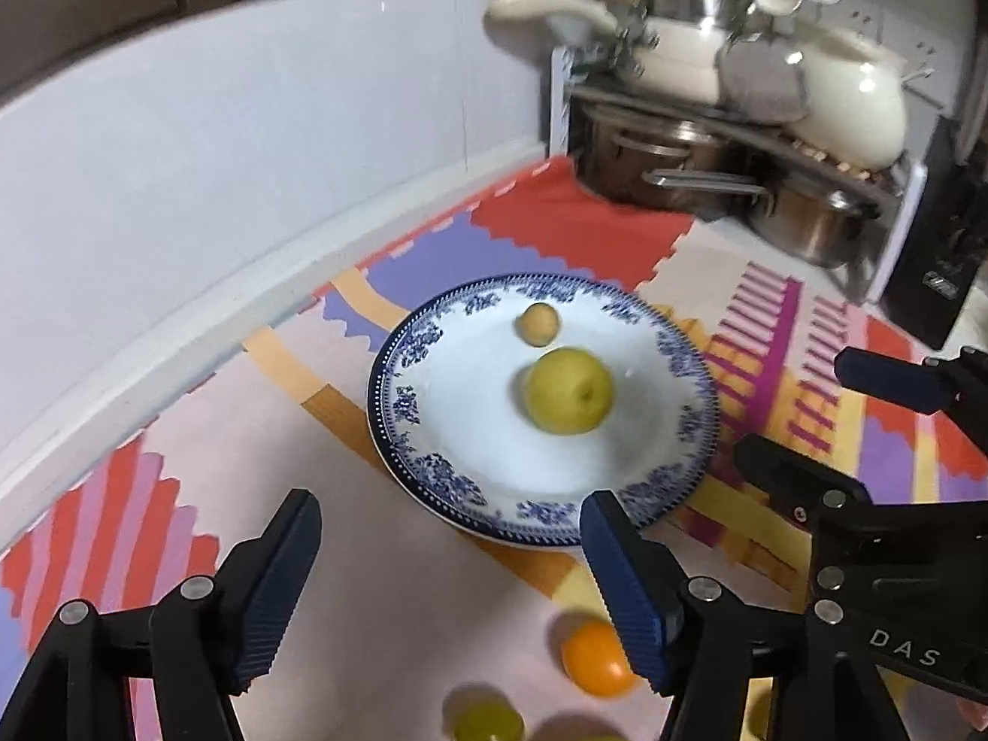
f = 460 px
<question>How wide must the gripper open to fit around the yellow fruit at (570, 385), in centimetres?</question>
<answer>Approx. 4.8 centimetres</answer>
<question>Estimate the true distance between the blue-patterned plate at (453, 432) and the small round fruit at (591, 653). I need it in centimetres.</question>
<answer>Approx. 14.7 centimetres</answer>
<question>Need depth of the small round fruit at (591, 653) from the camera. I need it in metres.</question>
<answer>Approx. 0.156 metres</answer>
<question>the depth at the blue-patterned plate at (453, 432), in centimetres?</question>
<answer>Approx. 26.7 centimetres</answer>
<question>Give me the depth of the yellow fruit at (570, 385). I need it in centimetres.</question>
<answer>Approx. 23.3 centimetres</answer>
